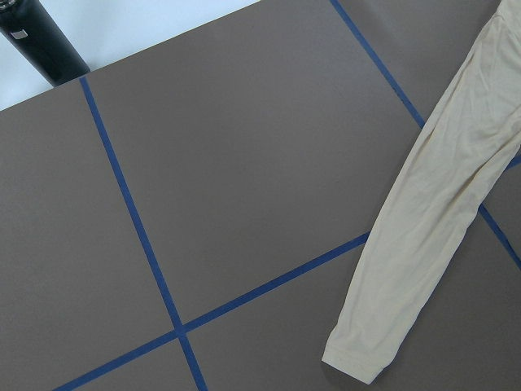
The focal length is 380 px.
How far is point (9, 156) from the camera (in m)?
0.535
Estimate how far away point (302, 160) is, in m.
0.513
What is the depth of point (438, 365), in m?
0.429
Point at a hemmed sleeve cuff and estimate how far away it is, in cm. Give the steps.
Location: (364, 372)
Endpoints: (323, 354), (376, 376)
Apparent size = √((376 − 323)² + (376 − 354)²) = 57 px
Physical size ≈ 6.1 cm
Depth = focal length × physical size ÷ apparent size = 380 × 6.1 ÷ 57 = 40.7 cm
